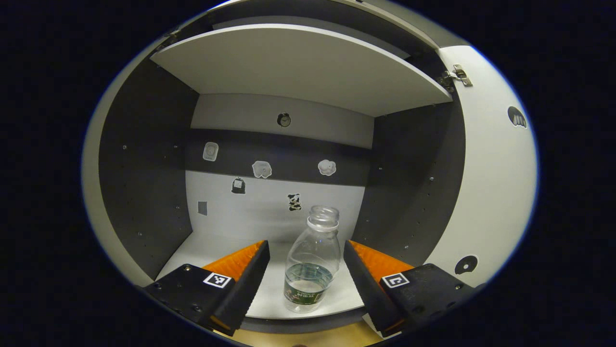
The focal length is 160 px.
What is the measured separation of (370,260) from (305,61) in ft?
0.93

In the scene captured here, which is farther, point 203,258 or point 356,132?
point 356,132

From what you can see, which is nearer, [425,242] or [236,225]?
[425,242]

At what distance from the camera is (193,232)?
0.31 metres

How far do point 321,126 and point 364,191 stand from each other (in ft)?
0.72

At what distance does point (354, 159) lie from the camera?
36.4 cm

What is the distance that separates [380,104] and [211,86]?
37.8cm

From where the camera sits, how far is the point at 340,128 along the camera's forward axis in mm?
347

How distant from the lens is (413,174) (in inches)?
9.42

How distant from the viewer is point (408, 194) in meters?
0.25

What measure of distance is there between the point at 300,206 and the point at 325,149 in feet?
0.53

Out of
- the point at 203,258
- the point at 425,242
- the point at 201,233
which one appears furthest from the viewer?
the point at 201,233

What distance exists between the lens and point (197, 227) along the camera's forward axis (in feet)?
1.02

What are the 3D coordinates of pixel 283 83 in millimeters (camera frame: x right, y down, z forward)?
(-47, -203, 245)

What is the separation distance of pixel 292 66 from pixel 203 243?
469mm

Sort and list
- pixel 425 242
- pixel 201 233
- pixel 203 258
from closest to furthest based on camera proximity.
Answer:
pixel 425 242
pixel 203 258
pixel 201 233

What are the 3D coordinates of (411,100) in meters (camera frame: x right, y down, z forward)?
(0.200, -0.166, 0.212)

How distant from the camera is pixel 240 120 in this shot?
0.970 feet

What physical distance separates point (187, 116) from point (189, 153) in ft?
0.33

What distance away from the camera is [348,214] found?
1.256 feet

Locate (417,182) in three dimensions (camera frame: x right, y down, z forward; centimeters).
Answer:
(19.9, 1.4, 22.7)

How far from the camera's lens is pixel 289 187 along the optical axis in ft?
1.12

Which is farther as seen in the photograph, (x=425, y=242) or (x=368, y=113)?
(x=368, y=113)
